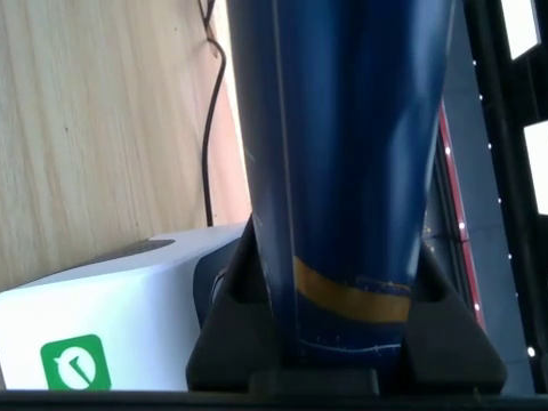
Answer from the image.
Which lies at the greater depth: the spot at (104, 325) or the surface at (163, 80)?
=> The surface at (163, 80)
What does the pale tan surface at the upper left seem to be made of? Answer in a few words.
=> Light-coloured wood
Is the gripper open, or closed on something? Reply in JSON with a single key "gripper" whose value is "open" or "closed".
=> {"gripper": "closed"}
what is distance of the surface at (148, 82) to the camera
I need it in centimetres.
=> 25.6 cm
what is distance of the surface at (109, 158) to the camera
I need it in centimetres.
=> 19.1 cm
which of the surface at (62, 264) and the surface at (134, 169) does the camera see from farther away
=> The surface at (134, 169)
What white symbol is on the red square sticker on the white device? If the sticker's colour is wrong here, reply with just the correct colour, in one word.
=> Green
